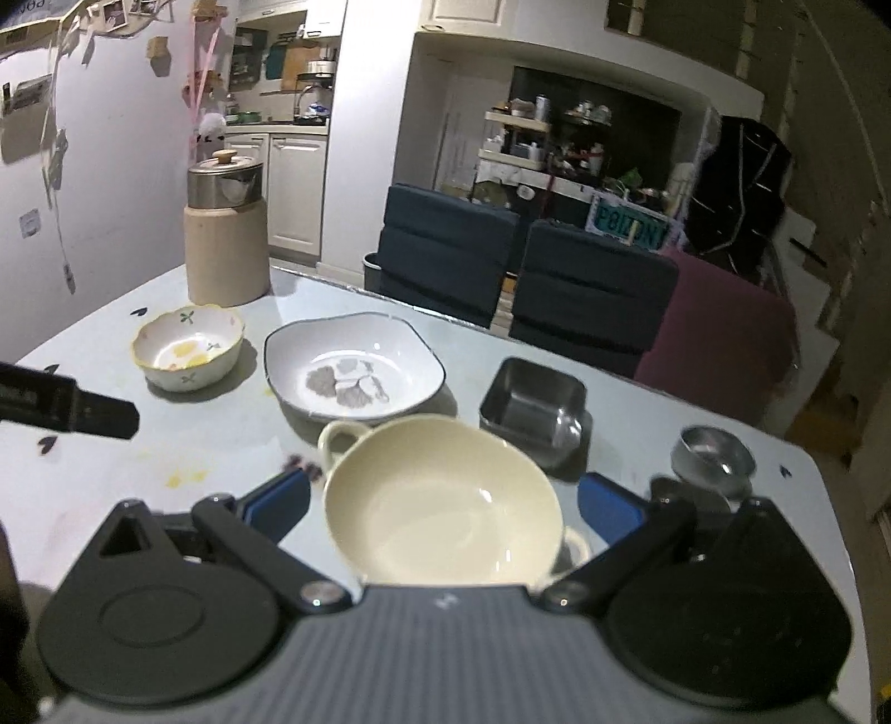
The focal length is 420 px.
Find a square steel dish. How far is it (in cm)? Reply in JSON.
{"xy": [532, 410], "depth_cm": 49.1}
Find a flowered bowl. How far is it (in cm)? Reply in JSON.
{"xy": [190, 348], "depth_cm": 45.9}
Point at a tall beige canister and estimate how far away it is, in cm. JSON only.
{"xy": [226, 245], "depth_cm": 51.5}
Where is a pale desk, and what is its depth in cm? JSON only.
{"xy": [167, 446], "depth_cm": 35.1}
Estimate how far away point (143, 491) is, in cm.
30.3
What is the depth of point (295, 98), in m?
2.259
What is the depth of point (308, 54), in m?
2.085
